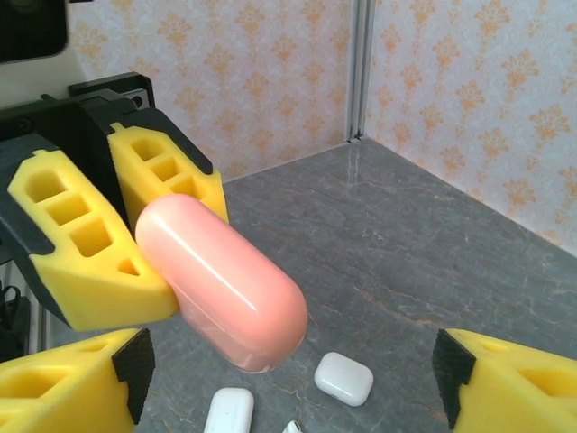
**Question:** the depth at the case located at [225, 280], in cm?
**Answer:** The camera is 9.3 cm from the case located at [225, 280].

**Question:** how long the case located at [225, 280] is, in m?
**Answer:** Roughly 0.060 m at its longest.

